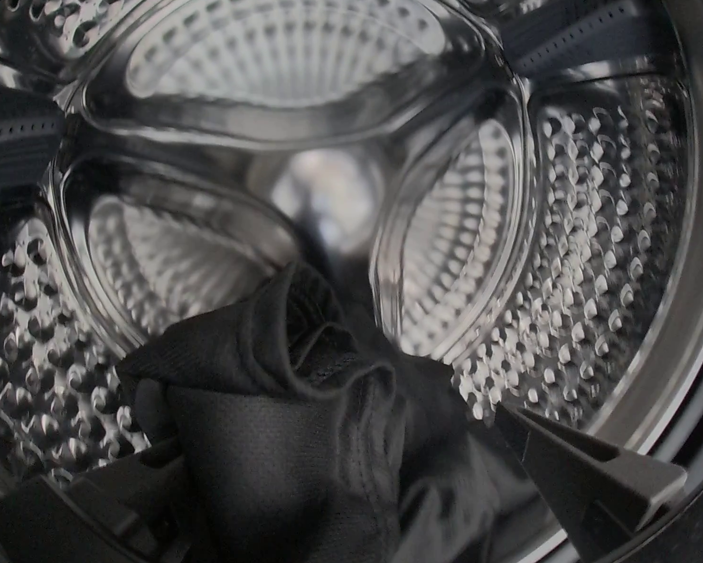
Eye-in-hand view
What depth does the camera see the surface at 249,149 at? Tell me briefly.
Around 15 cm.
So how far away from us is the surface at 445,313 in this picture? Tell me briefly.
It's 34 cm away.
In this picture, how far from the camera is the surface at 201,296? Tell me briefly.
21 cm from the camera.
